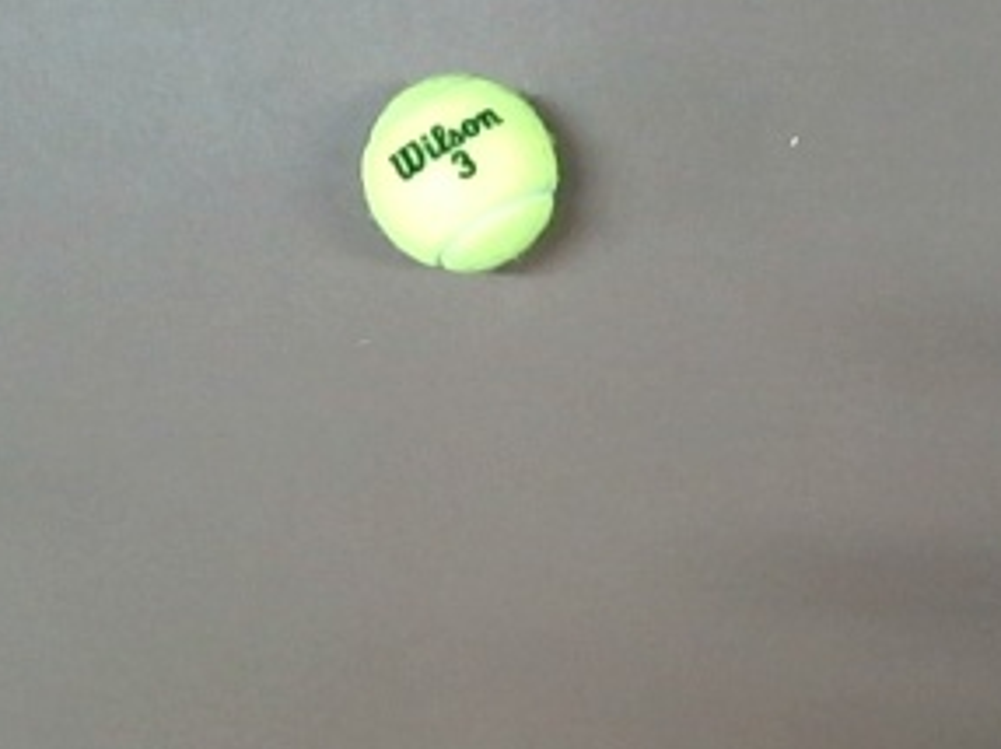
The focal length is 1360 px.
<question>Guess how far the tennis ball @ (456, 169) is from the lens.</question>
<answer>Approximately 46.0 centimeters.</answer>
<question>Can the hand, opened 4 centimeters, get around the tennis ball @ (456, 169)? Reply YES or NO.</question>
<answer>NO</answer>
